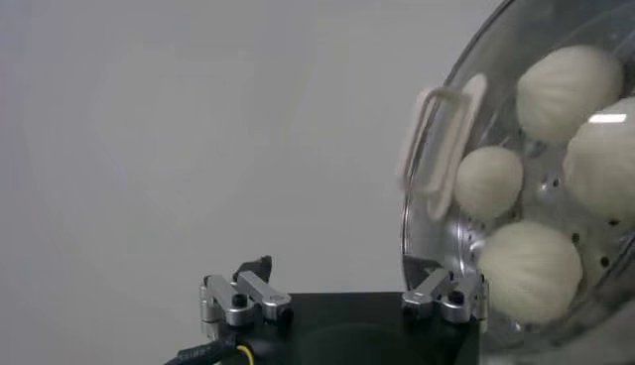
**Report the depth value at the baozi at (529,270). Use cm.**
About 22.9 cm from the camera.

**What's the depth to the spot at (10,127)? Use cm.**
The camera is 56.5 cm from the spot at (10,127).

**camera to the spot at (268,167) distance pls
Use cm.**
Approximately 59.2 cm.

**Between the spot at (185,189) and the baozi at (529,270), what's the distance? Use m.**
I'd say 0.532 m.

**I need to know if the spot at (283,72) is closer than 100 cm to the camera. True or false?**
True.

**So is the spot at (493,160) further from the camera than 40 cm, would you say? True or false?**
False.

